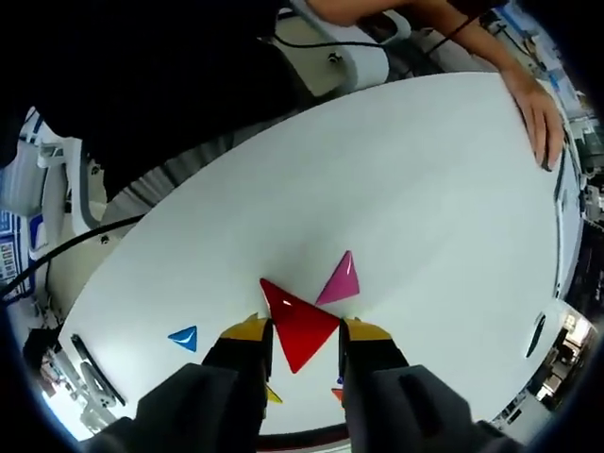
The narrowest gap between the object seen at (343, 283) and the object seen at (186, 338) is 9.5 centimetres.
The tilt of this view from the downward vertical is 4 degrees.
